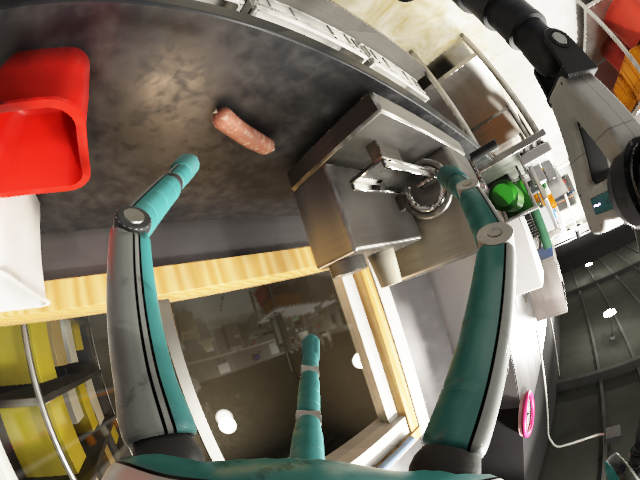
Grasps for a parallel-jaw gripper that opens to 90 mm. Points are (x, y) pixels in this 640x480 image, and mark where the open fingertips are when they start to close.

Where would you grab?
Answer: [[207, 127], [257, 113]]

